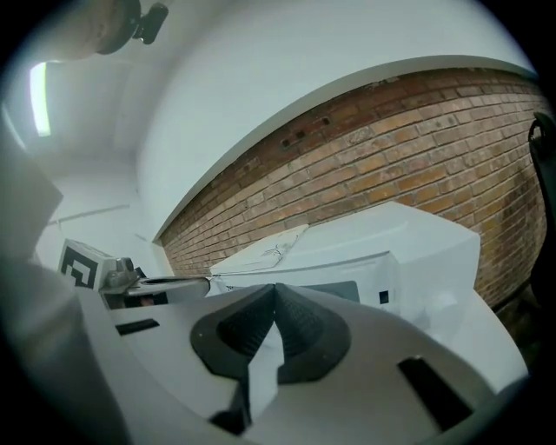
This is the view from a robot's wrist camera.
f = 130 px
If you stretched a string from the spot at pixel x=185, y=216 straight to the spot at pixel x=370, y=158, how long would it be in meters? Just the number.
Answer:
1.447
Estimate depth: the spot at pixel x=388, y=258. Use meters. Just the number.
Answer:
0.118
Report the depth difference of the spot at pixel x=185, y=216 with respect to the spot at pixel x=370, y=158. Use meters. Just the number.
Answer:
0.713
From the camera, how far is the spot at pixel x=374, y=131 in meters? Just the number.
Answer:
0.373
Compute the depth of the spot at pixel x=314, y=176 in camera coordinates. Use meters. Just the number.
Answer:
0.519
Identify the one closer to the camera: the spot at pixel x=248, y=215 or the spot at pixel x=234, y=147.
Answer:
spot at pixel x=234, y=147
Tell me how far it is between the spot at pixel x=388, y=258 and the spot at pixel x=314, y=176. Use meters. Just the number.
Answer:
0.465
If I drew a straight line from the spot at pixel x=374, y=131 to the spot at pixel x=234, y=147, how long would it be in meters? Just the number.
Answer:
0.583
